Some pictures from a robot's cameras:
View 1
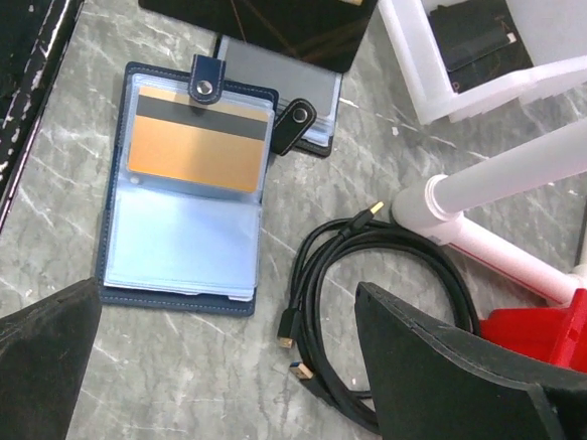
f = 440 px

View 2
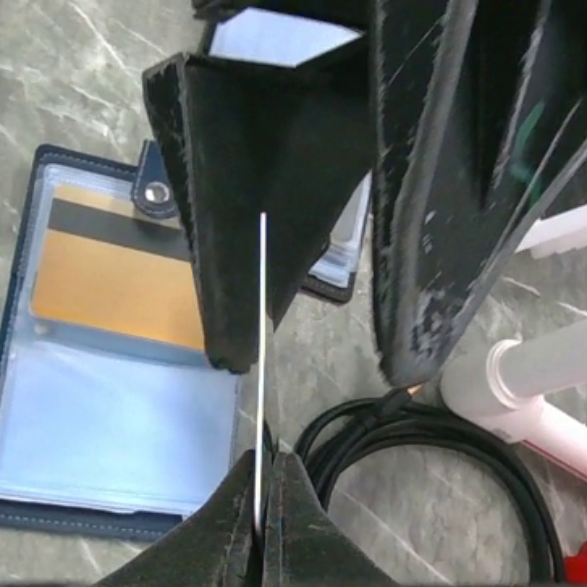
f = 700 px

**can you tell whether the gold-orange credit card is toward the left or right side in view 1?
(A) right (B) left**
B

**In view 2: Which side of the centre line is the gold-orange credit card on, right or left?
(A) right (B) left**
B

